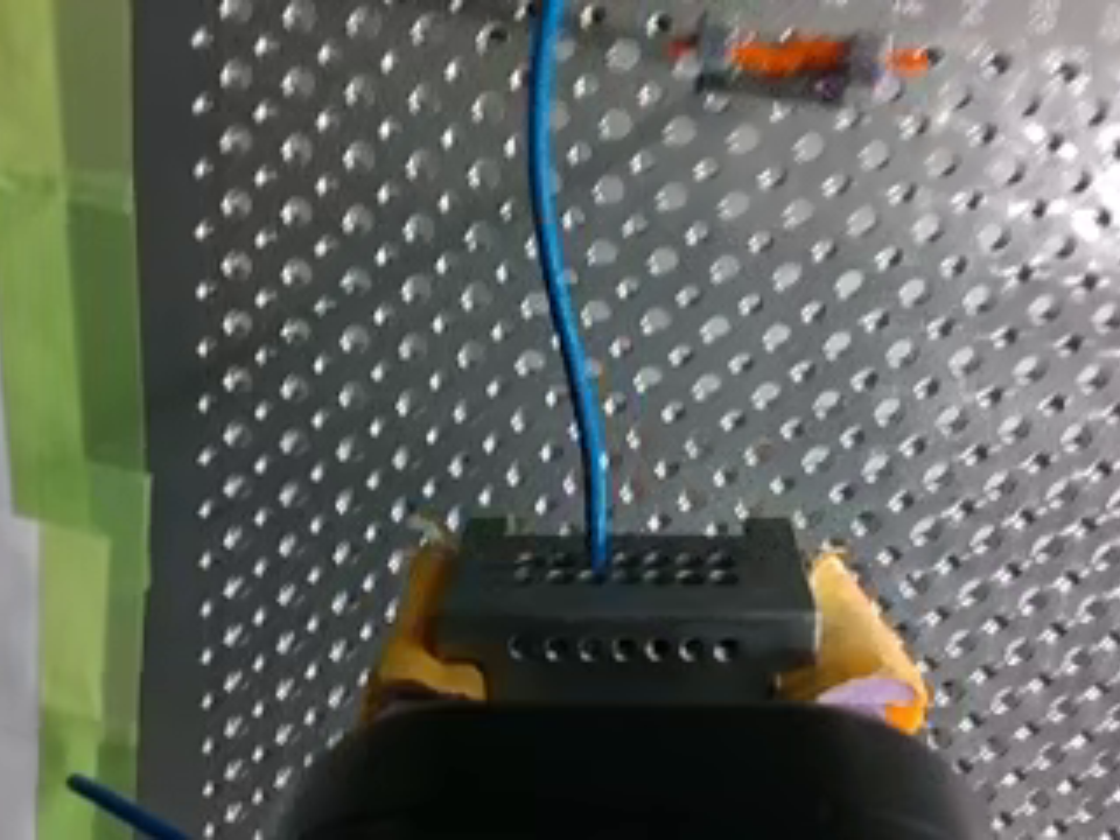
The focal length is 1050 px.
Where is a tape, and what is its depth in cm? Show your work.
Position in the image: (57, 316)
Edges: (7, 421), (140, 416)
Size in pixels = sqrt((140 - 7)**2 + (421 - 416)**2) = 133 px
True size ~ 4.9 cm
Distance from the camera = focal length * true size / size in pixels = 1050 * 4.9 / 133 = 38.7 cm
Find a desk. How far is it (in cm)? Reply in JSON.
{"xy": [999, 456], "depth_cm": 34.8}
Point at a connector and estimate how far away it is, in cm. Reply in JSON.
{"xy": [624, 614], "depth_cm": 11.5}
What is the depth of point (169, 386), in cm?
36.4
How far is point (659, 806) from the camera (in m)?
0.08
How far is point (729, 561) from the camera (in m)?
0.12
